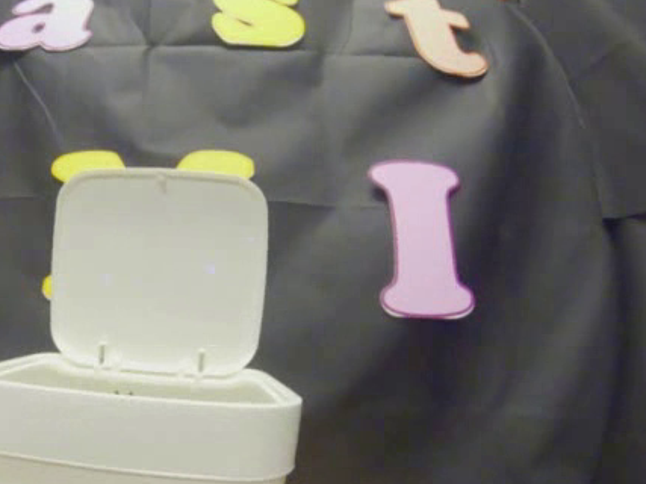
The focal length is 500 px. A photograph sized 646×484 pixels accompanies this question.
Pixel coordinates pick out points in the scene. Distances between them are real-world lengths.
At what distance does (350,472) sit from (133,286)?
56.4 cm

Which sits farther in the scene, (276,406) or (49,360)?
(49,360)

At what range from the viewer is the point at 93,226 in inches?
15.37

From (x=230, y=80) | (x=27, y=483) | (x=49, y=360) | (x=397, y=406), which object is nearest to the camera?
(x=27, y=483)

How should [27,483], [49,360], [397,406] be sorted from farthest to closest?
[397,406] > [49,360] > [27,483]

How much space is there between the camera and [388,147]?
88.0 centimetres

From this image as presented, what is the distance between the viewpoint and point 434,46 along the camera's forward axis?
0.958 m

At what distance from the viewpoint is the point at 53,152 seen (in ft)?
2.504

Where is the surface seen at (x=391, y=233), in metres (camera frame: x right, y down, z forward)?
(0.118, -0.020, 0.825)

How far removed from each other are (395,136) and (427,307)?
34.6 centimetres

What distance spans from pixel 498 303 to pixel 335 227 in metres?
0.332

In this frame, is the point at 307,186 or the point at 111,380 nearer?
the point at 111,380

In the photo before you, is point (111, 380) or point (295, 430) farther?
point (111, 380)

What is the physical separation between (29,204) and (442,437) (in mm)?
857

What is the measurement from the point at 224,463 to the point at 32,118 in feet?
2.755

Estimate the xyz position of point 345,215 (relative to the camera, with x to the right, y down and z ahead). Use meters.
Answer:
(0.041, -0.051, 0.827)

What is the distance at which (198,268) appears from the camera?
41.0 centimetres

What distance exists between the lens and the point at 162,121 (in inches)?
32.36

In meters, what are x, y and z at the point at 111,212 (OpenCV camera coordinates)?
(-0.182, -0.033, 0.397)

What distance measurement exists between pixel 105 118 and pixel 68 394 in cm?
73.7

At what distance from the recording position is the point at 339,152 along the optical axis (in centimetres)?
86.5

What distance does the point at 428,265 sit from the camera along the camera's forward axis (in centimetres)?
81.2

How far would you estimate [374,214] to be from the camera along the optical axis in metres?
0.833
